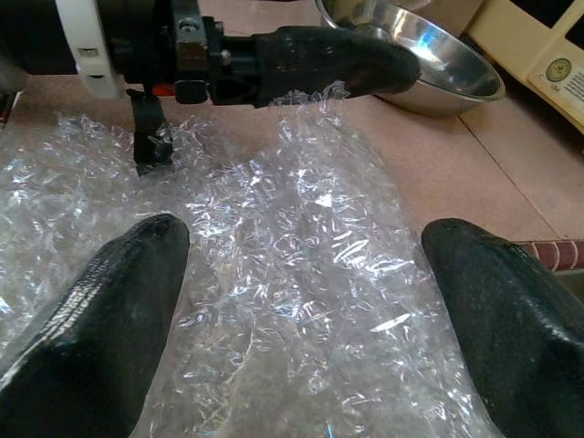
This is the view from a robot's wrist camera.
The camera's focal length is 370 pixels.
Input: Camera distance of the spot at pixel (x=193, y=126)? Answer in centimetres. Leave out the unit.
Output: 17.3
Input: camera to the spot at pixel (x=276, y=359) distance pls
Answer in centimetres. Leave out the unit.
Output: 8.1
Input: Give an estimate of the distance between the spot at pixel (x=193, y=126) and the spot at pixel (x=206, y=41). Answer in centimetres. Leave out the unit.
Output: 6.1
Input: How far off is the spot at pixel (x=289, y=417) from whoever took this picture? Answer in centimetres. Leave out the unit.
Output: 7.5
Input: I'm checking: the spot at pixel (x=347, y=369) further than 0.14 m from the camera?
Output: No
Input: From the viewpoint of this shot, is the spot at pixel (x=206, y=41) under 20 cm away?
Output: Yes
